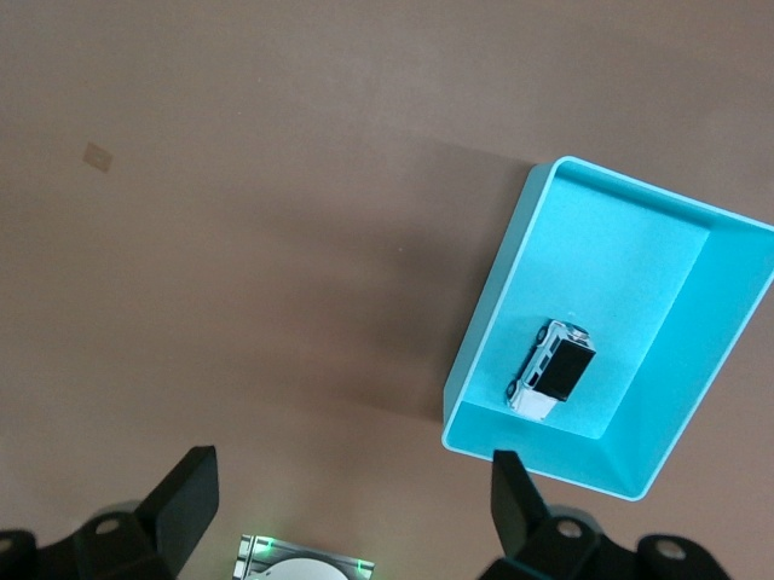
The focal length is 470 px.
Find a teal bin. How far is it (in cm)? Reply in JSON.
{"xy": [662, 272], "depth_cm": 54.1}
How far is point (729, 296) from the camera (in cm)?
47.5
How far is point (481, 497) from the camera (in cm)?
64.4
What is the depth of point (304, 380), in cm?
59.5
